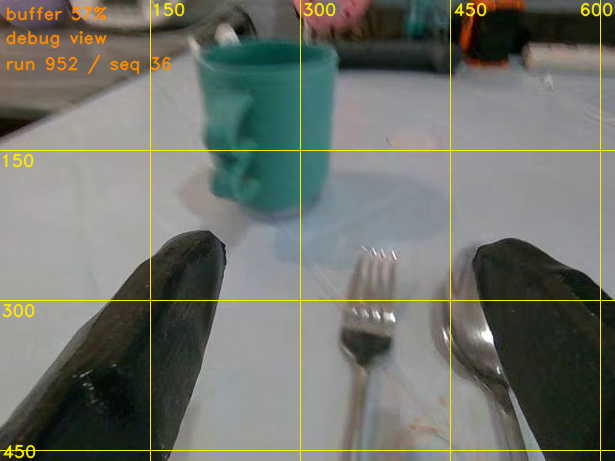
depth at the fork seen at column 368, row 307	8 inches
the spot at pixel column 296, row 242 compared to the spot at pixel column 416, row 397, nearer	The spot at pixel column 416, row 397
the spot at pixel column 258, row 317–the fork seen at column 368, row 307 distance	2 inches
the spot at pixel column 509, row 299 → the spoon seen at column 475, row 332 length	4 inches
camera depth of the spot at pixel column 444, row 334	7 inches
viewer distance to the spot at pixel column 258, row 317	7 inches
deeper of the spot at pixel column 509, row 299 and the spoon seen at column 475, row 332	The spoon seen at column 475, row 332
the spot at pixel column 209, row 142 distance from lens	8 inches
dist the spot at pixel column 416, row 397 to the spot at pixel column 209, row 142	6 inches
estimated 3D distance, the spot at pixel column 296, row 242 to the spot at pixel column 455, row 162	6 inches
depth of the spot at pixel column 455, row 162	13 inches
